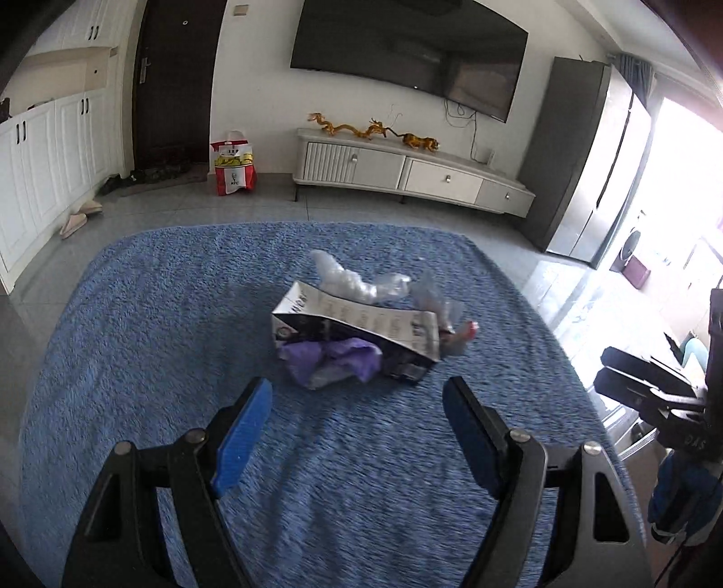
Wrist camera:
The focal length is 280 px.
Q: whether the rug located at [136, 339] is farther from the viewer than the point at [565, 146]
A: no
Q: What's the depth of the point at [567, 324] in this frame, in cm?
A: about 117.3 cm
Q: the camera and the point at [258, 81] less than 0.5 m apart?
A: no
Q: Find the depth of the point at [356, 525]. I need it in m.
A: about 0.136 m
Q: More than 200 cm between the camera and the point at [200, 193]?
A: no
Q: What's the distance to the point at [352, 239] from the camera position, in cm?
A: about 37.1 cm
